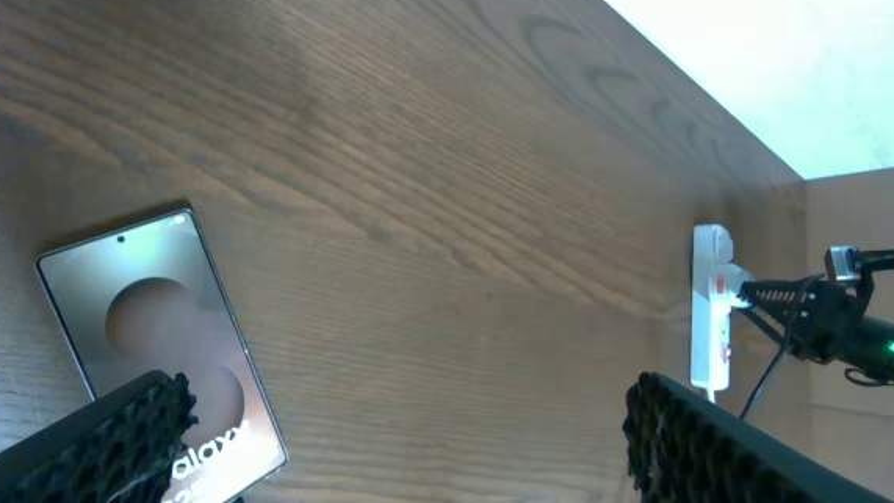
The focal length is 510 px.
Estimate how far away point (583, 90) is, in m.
0.551
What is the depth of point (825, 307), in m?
0.515
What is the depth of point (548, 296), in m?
0.482
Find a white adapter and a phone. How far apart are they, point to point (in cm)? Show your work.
White adapter: at (720, 276), depth: about 62.8 cm
Phone: at (132, 282), depth: about 26.8 cm
Difference across the image: about 53.5 cm
Depth difference = 62.8 - 26.8 = 36.0 cm
Straight-line distance = sqrt(difference across the image^2 + depth difference^2) = sqrt(53.5^2 + 36.0^2) = 64.5 cm
